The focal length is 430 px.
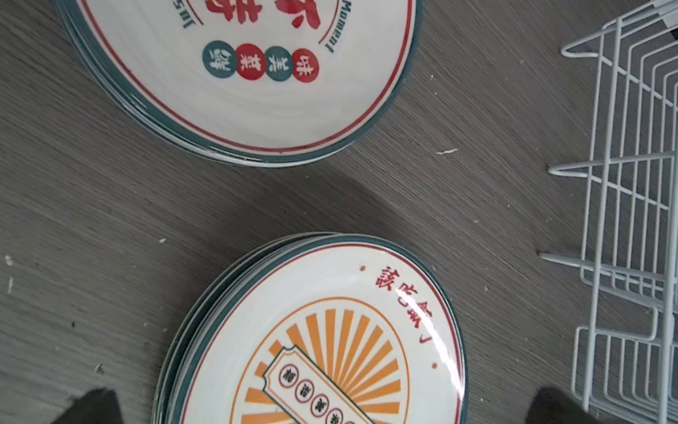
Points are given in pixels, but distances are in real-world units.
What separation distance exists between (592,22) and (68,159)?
0.500 metres

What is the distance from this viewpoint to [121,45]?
0.568 ft

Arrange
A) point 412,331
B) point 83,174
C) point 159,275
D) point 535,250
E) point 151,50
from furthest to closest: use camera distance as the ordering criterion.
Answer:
point 535,250 > point 412,331 > point 159,275 > point 83,174 > point 151,50

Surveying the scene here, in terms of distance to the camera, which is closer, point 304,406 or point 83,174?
point 83,174

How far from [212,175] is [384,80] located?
11.3cm

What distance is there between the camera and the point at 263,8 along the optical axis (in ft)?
0.717

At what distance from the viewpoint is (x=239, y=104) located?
0.209 metres

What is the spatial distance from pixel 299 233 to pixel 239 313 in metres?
0.080

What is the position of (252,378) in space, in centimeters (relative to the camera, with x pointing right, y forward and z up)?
(-4.4, 21.7, -7.7)

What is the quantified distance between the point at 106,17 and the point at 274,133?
0.089 m

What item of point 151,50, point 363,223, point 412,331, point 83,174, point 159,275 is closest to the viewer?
point 151,50

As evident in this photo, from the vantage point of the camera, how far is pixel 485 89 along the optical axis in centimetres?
36.3

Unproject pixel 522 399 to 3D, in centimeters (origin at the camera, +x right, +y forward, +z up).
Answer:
(15.6, 38.9, -14.9)

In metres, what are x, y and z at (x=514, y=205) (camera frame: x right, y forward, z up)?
(0.153, 0.383, 0.007)

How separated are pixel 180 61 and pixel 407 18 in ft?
0.454

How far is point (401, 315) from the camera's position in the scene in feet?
0.871

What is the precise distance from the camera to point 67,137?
201mm

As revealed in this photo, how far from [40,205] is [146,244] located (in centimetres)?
5.2

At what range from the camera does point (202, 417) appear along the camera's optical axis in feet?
0.647

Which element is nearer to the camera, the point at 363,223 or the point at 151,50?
the point at 151,50

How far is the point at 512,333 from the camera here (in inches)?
15.05

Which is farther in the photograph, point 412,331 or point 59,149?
point 412,331

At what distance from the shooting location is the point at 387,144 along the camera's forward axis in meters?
0.308
